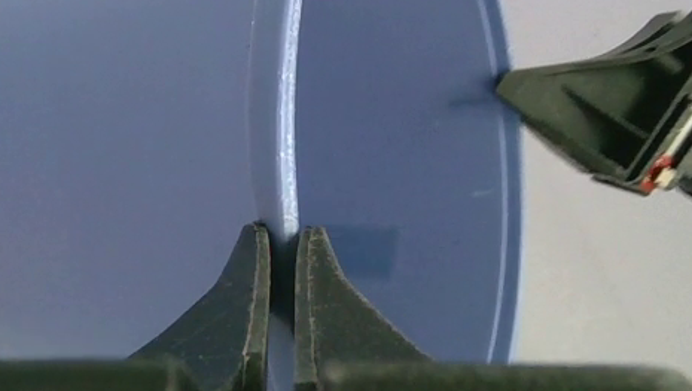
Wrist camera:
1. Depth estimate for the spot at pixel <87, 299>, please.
17.3 cm
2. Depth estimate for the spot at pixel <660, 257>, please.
84.8 cm
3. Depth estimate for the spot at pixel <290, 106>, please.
13.8 cm
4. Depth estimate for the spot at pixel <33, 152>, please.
18.0 cm
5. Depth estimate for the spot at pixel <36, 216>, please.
18.0 cm
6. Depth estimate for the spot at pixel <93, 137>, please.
16.7 cm
